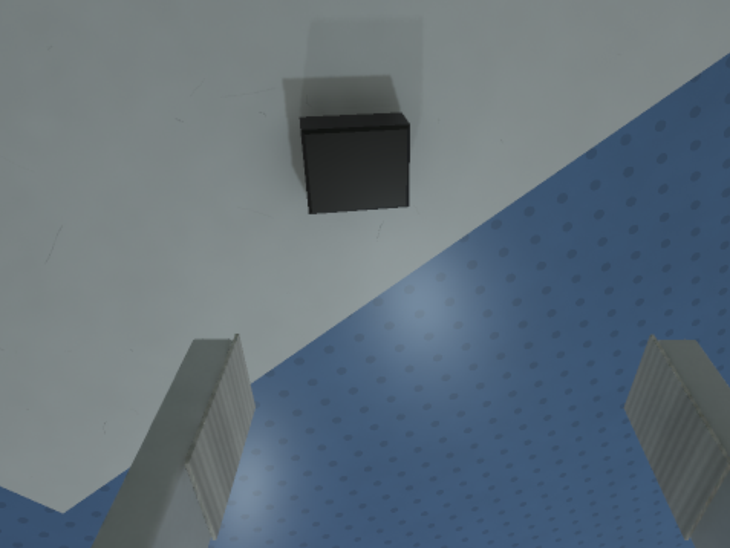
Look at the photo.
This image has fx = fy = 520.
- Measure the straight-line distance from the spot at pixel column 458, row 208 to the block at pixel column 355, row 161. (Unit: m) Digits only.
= 0.07
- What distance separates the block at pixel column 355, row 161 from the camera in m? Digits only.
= 0.21
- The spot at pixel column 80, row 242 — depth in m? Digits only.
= 0.24
